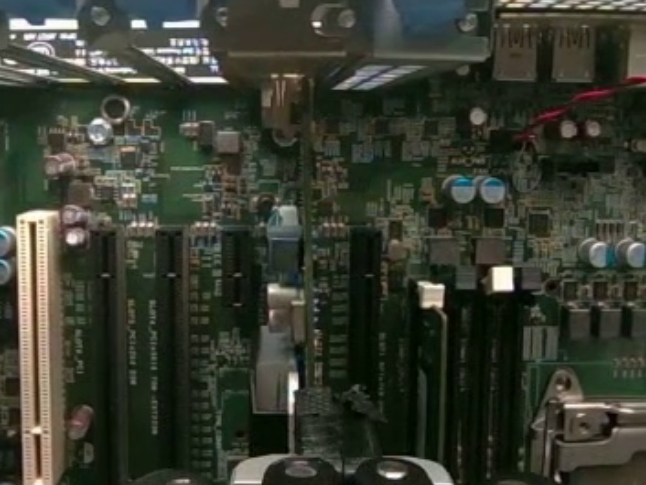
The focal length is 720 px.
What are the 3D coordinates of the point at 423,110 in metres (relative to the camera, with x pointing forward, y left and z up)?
(0.230, -0.032, 0.042)

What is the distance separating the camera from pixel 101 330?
23.0 cm

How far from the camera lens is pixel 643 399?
0.248 meters

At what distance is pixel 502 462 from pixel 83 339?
5.64 inches

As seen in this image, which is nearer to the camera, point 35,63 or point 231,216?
point 35,63

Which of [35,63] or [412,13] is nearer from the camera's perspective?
[412,13]

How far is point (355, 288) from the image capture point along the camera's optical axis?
235 millimetres

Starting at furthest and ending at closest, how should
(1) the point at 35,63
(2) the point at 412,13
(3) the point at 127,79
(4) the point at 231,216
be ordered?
(4) the point at 231,216 > (3) the point at 127,79 > (1) the point at 35,63 > (2) the point at 412,13

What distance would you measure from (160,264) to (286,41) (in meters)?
0.129

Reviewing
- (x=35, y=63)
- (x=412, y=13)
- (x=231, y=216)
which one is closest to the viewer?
(x=412, y=13)

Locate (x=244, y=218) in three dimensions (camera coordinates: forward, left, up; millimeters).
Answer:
(231, 25, 8)

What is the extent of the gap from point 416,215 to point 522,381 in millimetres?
65

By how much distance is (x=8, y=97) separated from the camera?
21.9cm

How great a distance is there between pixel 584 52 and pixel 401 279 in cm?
9.0

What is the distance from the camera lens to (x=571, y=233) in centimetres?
23.9

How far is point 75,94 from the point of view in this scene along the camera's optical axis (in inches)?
8.71

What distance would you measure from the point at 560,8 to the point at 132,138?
0.432 ft

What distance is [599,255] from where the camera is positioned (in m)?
0.237

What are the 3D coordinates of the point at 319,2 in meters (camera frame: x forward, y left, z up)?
(0.114, 0.001, 0.039)

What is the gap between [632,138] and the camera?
23.5cm

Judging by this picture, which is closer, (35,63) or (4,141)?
(35,63)

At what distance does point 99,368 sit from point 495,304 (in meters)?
0.128

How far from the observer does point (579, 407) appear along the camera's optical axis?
24.4 cm
